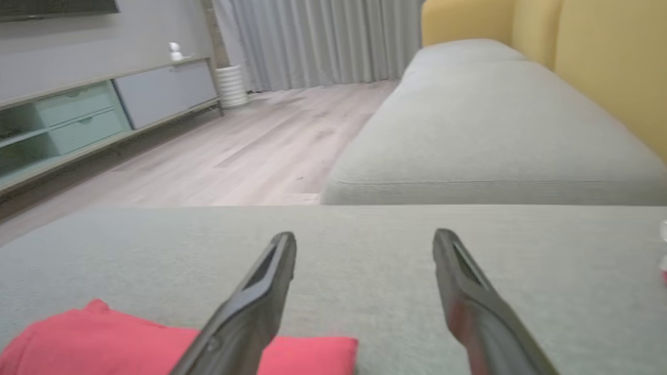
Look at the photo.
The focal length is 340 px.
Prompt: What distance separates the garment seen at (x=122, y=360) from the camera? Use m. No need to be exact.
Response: 0.20 m

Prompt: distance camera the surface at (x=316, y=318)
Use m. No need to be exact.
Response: 0.24 m

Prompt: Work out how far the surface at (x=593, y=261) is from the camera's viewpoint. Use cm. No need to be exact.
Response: 25 cm

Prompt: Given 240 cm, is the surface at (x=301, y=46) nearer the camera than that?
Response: no

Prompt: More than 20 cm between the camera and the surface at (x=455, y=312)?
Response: no

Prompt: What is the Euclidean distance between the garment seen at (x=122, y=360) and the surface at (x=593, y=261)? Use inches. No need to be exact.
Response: 13 in

